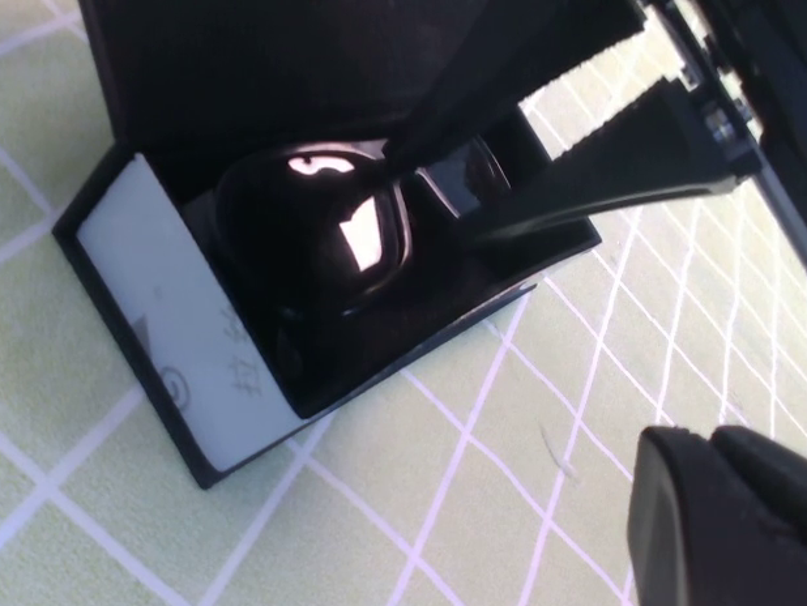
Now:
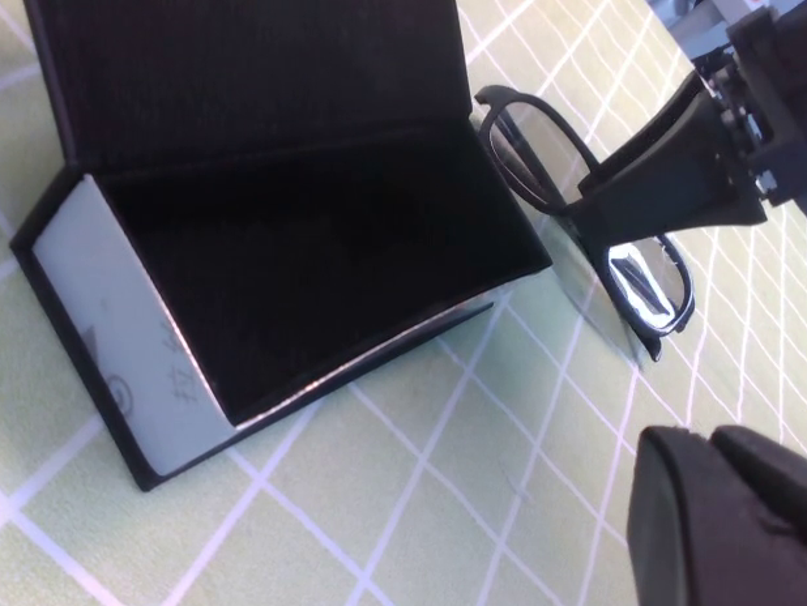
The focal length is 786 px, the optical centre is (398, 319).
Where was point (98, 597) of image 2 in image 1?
[144, 579]
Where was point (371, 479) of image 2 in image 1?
[415, 454]
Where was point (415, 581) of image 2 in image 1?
[465, 559]
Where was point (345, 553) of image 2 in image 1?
[393, 530]
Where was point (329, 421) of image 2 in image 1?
[370, 393]
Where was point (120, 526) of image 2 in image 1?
[163, 505]
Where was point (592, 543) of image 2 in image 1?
hidden
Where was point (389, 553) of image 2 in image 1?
[437, 529]
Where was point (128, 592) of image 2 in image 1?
[174, 573]
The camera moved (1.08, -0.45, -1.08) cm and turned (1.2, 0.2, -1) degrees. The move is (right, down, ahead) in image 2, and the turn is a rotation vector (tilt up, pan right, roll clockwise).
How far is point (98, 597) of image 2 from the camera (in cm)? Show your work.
Same point in image 1: (144, 579)
Lens distortion: small
Without the rotation = (144, 579) rotated by (-1.2, -0.2, 1) degrees = (134, 593)
Parallax in x = 134 - 98 = 36 px
Pixels from centre = 134 - 398 = -264 px
Depth = (focal length × move right - pixels from centre × move ahead) / parallax = (786 × 1.08 - (-264) × (-1.08)) / 36 = (848.88 - 285.12) / 36 = 563.76 / 36 = 15.7 cm
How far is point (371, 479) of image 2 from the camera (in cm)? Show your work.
Same point in image 1: (415, 454)
Lens distortion: small
Without the rotation = (415, 454) rotated by (-1.2, -0.2, 1) degrees = (410, 471)
Parallax in x = 410 - 371 = 39 px
Pixels from centre = 410 - 398 = 12 px
Depth = (focal length × move right - pixels from centre × move ahead) / parallax = (786 × 1.08 - 12 × (-1.08)) / 39 = (848.88 - (-12.96)) / 39 = 861.84 / 39 = 22.1 cm
